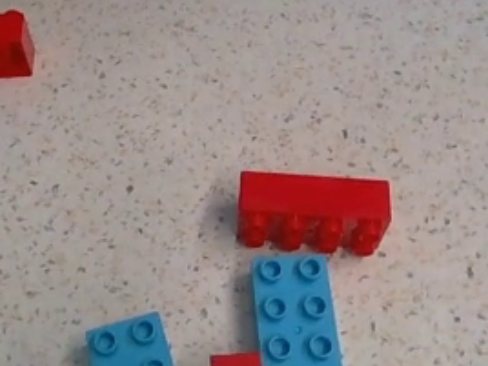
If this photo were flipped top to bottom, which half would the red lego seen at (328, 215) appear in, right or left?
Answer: right
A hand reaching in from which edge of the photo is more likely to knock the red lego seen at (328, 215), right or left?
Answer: right
